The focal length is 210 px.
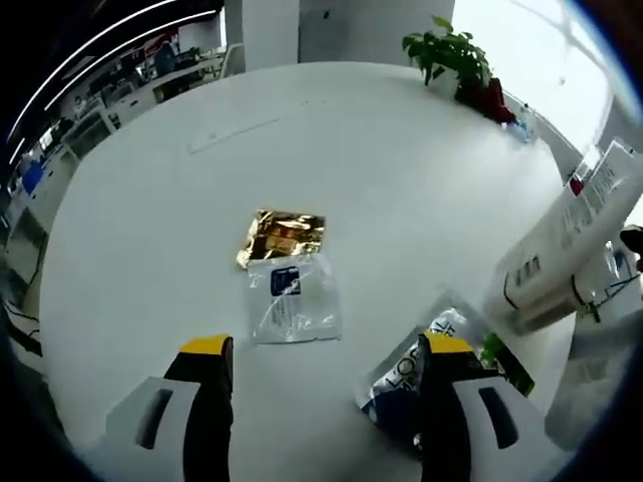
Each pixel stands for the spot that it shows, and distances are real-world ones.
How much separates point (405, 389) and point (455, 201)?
211 mm

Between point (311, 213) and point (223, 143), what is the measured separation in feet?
0.656

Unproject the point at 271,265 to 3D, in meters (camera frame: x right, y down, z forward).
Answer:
(-0.042, 0.020, 0.162)

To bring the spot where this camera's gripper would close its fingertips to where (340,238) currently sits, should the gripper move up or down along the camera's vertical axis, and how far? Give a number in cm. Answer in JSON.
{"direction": "up", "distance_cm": 5.2}

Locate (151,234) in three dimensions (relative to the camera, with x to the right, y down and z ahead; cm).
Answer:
(-19.0, -0.7, 17.4)

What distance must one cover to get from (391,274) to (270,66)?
9.297 ft

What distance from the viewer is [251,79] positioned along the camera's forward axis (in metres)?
0.530

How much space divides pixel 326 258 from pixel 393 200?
9.9cm

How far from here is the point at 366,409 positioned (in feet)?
0.339

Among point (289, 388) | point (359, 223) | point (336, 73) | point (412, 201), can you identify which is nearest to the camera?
point (289, 388)

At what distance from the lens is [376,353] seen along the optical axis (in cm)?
12.8

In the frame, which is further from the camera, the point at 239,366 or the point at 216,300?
the point at 216,300

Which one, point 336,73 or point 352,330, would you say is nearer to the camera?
point 352,330

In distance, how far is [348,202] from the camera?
0.674 feet

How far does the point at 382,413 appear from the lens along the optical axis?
0.330ft

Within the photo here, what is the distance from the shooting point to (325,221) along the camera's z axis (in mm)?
191

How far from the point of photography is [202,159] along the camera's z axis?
24.6 centimetres

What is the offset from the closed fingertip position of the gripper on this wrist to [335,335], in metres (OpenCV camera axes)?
(0.009, 0.015, 0.011)

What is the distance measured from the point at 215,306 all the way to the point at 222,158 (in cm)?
20.0

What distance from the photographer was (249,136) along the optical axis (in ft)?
0.915

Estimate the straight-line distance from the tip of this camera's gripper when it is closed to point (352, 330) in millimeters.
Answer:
28

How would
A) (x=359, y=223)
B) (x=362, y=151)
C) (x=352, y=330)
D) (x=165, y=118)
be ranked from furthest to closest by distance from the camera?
(x=165, y=118), (x=362, y=151), (x=359, y=223), (x=352, y=330)

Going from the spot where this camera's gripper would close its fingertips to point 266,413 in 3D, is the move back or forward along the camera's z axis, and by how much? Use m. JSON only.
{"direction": "back", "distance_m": 0.023}

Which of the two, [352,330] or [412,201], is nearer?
[352,330]

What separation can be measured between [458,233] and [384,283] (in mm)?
108

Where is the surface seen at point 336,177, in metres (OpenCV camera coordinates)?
(0.011, -0.070, 0.227)

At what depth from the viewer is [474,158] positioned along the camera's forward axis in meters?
0.296
